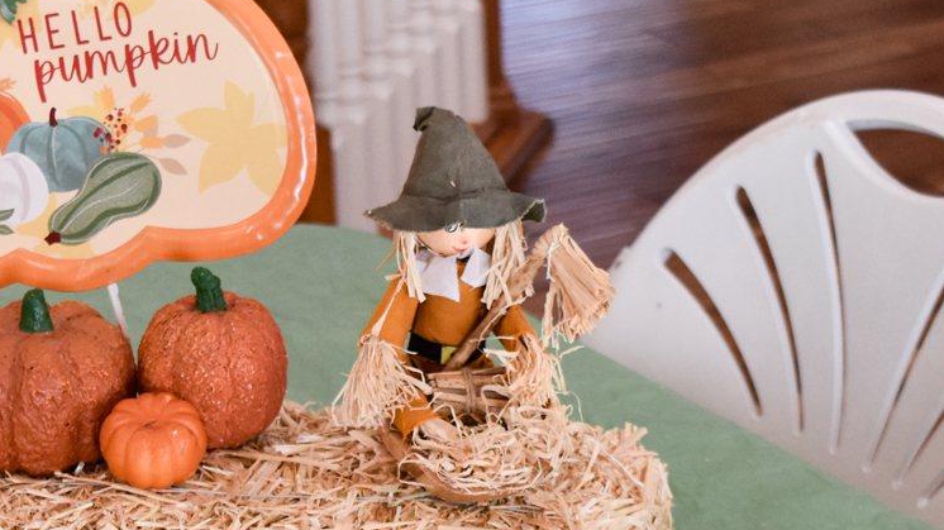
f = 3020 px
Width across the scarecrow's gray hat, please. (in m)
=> 0.07 metres or so.
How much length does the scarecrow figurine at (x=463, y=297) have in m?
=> I'd guess 0.15 metres.
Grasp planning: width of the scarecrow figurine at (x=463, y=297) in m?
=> 0.10 metres, roughly.
